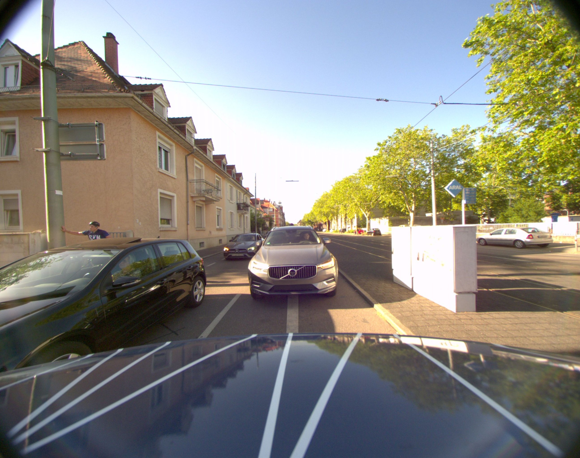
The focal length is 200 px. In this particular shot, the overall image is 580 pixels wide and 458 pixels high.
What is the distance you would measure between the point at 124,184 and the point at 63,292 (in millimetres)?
7946

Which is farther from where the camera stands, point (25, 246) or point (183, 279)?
point (25, 246)

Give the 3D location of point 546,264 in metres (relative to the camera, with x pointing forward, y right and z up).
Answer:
(7.45, 9.36, -1.23)

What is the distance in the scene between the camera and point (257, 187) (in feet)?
123

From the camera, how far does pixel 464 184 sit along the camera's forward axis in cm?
2531

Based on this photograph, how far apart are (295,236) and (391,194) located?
31518 millimetres

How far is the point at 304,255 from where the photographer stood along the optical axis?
4.67 meters

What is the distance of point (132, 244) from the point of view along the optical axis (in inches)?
364

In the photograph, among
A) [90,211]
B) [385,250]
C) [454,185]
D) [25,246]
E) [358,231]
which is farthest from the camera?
[358,231]

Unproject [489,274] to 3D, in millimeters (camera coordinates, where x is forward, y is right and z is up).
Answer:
(6251, 6089, -1332)

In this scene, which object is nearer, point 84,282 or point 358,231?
point 84,282

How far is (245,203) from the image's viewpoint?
27175mm

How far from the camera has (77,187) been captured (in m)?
9.19

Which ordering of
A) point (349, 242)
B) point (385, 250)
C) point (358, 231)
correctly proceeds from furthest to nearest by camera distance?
point (358, 231) → point (349, 242) → point (385, 250)

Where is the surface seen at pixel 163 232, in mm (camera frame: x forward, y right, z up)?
(11359, -7099, -58)

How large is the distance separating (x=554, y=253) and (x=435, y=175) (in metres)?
20.0

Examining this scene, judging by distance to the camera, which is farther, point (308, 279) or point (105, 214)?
point (105, 214)

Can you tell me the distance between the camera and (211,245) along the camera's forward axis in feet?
58.7

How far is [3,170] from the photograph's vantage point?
30.2 feet

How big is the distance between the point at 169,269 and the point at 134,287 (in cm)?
96

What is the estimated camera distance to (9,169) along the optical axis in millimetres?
9192

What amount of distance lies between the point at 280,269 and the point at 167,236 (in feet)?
34.8

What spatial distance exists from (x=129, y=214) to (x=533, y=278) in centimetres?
1474
